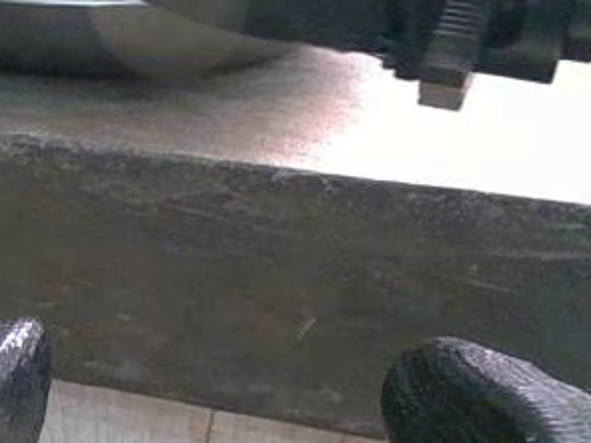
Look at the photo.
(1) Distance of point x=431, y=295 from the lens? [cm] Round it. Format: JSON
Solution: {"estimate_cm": 20}
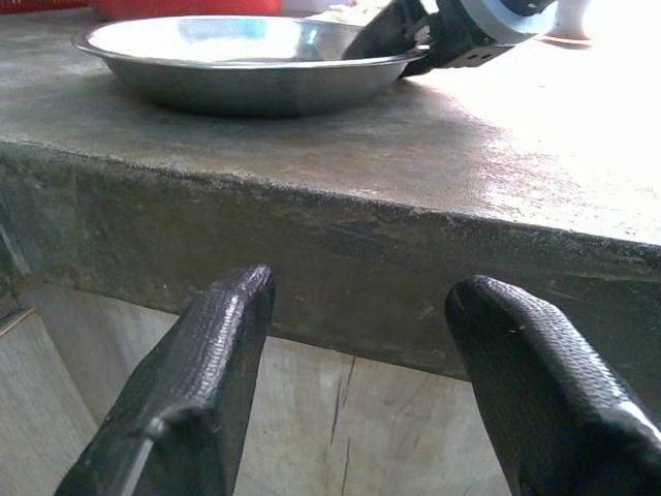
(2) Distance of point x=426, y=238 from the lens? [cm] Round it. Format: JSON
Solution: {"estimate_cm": 14}
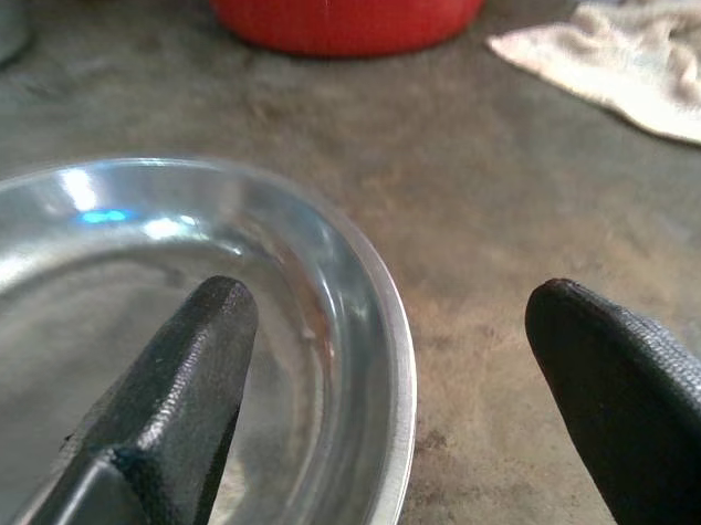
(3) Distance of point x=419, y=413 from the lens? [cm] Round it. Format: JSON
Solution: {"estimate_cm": 14}
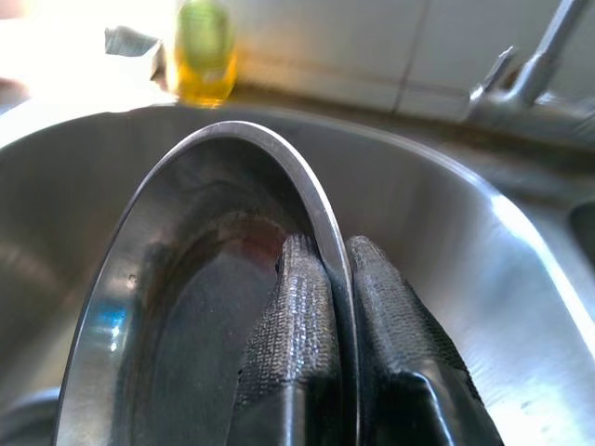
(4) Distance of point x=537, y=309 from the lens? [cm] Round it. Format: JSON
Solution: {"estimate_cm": 27}
